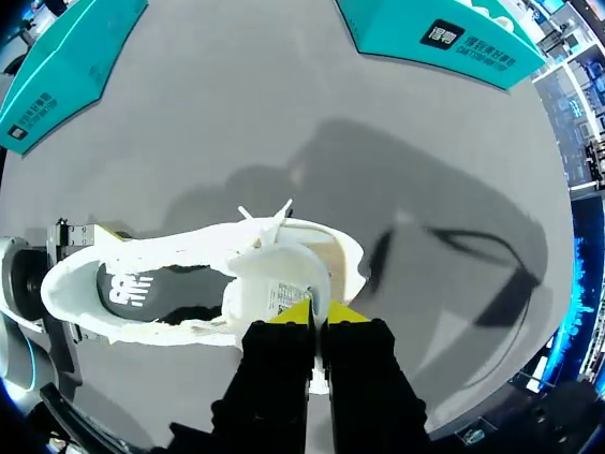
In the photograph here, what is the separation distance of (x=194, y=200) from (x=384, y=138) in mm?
218

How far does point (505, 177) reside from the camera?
24.7 cm

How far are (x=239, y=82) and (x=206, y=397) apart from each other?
15.07 inches

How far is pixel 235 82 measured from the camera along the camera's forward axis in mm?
227

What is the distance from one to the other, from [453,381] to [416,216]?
0.849 feet

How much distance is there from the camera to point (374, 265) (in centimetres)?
22.4

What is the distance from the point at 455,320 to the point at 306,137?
0.289m

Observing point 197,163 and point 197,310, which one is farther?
point 197,163

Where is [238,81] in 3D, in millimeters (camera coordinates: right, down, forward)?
(-81, -175, 227)

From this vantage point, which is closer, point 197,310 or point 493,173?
point 197,310

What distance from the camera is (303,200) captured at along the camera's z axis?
223mm

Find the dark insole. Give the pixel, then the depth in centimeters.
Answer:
(158, 288), 17.4 centimeters

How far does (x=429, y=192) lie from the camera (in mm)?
234

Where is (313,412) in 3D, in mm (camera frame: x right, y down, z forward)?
(9, 225, 207)

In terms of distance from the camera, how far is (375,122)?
23.5cm

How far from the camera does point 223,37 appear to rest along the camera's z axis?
0.754 feet

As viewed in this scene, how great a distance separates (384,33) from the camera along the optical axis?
0.197 meters

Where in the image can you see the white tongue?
[282, 276]

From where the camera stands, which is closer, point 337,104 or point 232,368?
point 232,368
